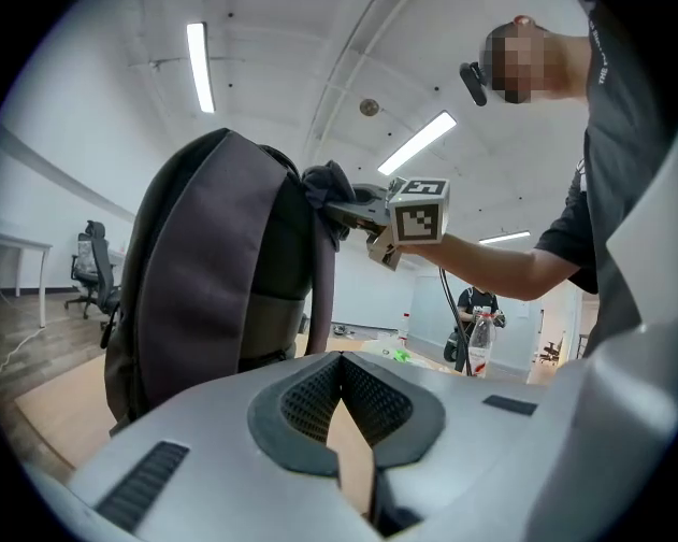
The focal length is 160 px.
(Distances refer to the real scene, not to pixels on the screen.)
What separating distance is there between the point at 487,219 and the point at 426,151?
113.13 inches

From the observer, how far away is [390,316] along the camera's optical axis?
19.121ft

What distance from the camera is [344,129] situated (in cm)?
225.1

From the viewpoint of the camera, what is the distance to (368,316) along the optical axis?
216.72 inches

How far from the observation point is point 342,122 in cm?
210.3

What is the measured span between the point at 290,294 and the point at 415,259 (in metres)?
6.834

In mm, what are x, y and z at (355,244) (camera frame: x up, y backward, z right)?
(903, -5498, 551)

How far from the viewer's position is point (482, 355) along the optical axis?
17.06 inches

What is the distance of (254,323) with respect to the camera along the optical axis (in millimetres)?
170

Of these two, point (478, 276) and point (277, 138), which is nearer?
point (478, 276)

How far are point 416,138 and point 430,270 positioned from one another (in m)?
5.267

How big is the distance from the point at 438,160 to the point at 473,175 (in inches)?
33.07

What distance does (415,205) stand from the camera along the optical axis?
175 mm

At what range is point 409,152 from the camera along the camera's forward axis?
65.20 inches

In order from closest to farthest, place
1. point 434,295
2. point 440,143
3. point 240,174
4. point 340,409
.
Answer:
point 240,174
point 340,409
point 440,143
point 434,295

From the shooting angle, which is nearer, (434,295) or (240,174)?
(240,174)

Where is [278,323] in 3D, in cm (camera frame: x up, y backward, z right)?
(-6.9, -20.3, -8.0)

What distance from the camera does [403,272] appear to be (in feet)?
20.192

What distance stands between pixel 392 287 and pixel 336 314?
2388 millimetres

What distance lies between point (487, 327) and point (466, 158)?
3.331 m

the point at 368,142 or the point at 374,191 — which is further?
the point at 368,142

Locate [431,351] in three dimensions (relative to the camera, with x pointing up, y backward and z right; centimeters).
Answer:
(-243.9, -425.8, 281.3)

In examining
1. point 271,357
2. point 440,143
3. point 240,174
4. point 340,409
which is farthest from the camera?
point 440,143
